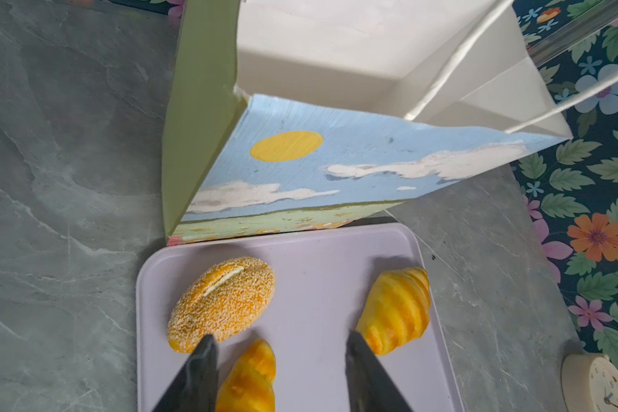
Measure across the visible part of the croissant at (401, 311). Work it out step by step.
Actual span ~ 7.7 cm
Opposite edges: (367, 299), (428, 322)
Span in pixels = sqrt((428 - 367)**2 + (322 - 299)**2) = 65 px
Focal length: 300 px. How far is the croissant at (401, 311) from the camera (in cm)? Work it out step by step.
Distance from the camera = focal length * actual span / span in pixels = 300 * 7.7 / 65 = 35.5 cm
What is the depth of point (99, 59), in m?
0.350
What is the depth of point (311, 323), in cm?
35.3
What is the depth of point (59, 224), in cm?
28.3
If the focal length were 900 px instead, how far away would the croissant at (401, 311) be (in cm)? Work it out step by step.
Distance from the camera = focal length * actual span / span in pixels = 900 * 7.7 / 65 = 106.6 cm
